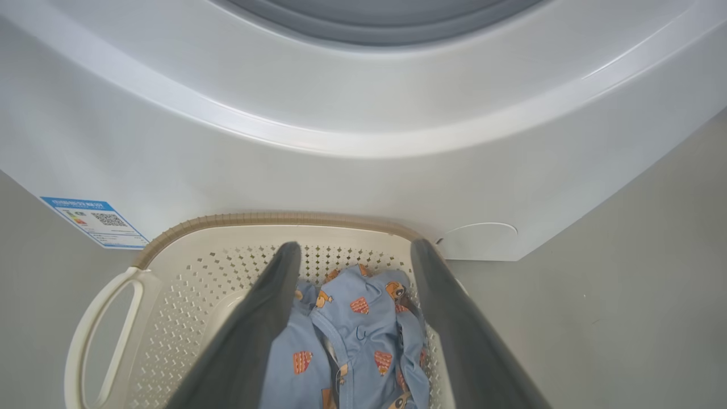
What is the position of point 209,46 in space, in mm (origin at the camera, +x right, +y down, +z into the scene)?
(-91, -91, 167)

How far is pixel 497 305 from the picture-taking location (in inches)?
15.87

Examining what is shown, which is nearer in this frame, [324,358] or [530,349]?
[324,358]

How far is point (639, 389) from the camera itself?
36.2cm

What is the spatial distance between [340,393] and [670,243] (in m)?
0.70

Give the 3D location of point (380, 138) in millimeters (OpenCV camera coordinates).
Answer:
(16, -48, 230)

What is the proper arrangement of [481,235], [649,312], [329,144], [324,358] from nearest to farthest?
1. [329,144]
2. [324,358]
3. [481,235]
4. [649,312]

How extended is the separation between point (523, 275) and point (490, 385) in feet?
1.48

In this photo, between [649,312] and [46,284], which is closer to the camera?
[46,284]

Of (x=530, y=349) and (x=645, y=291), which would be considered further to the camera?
(x=645, y=291)

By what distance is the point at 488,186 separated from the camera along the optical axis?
26.6 cm

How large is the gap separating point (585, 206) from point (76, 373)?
459mm

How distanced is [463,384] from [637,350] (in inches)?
21.23

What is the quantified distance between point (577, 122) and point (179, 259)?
14.13 inches

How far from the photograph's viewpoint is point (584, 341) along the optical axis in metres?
0.39

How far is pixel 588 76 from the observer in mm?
186

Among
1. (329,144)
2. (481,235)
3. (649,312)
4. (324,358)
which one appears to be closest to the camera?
(329,144)

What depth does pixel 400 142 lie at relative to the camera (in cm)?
23.1

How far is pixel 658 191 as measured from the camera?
62.4cm

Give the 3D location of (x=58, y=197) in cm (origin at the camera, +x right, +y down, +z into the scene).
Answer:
(-29.0, -0.1, 25.7)

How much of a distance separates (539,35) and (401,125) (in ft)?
0.34

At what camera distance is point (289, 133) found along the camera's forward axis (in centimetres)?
21.9

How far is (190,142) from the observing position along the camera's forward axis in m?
0.21
